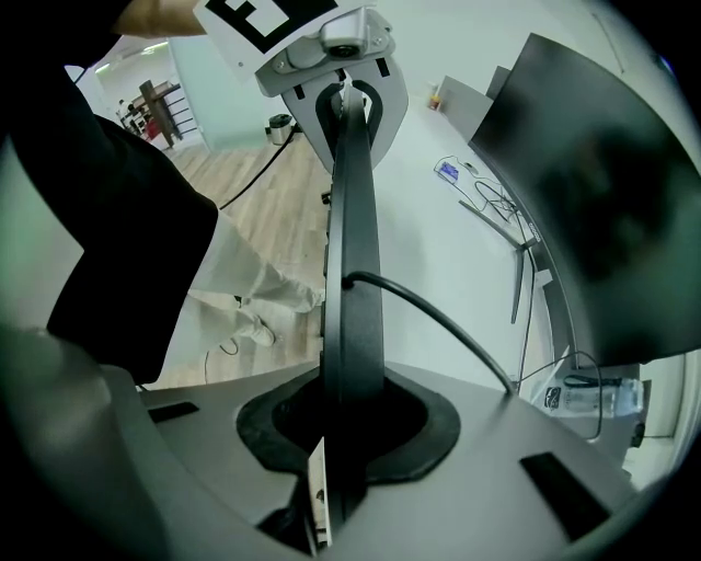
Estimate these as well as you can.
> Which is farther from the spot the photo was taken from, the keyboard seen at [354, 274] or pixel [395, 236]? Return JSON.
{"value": "pixel [395, 236]"}
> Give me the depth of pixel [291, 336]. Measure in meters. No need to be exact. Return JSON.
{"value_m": 0.92}
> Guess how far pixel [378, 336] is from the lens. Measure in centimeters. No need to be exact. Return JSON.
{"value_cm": 8}
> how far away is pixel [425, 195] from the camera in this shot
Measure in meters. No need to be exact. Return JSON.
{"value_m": 0.36}
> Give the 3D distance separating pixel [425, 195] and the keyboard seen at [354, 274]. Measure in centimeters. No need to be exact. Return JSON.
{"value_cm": 39}
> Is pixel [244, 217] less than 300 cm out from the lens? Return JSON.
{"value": true}
